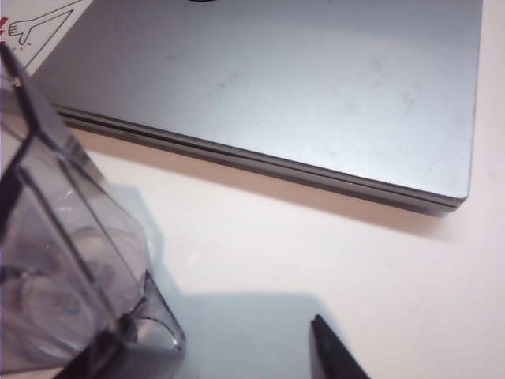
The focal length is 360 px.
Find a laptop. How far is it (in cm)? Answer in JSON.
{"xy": [344, 96], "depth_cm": 17.7}
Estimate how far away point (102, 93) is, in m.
0.189
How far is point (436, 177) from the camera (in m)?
0.153
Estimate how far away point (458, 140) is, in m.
0.161
